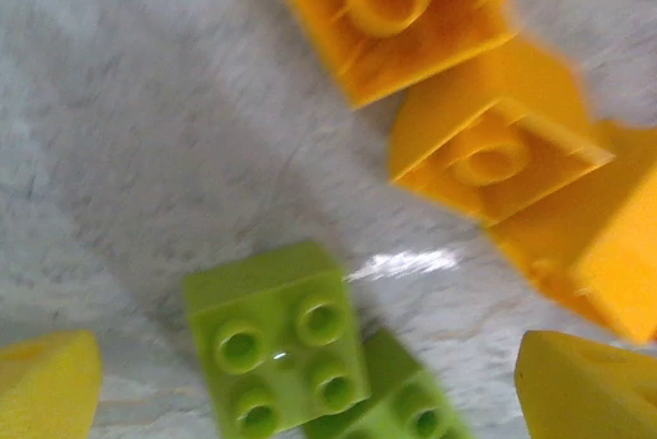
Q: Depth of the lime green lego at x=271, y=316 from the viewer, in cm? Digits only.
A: 9.6
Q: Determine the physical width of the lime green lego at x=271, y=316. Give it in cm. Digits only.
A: 3.1
